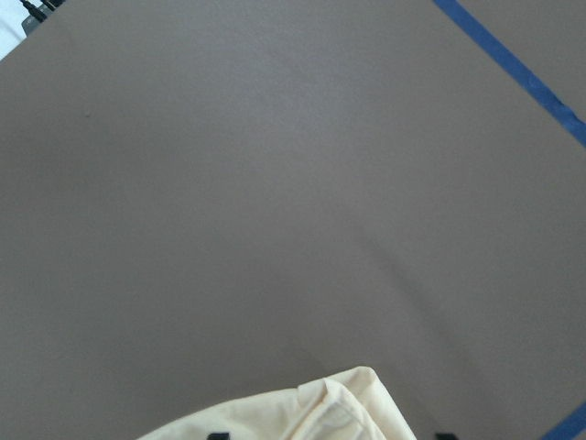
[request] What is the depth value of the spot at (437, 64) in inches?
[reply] It's 9.9 inches away.
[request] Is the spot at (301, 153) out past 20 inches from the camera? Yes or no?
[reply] no
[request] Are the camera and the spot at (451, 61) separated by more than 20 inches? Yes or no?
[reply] no
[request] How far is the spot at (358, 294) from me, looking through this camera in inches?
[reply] The spot at (358, 294) sits about 9.4 inches away.
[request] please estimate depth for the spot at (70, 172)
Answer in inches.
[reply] Depth: 10.9 inches.
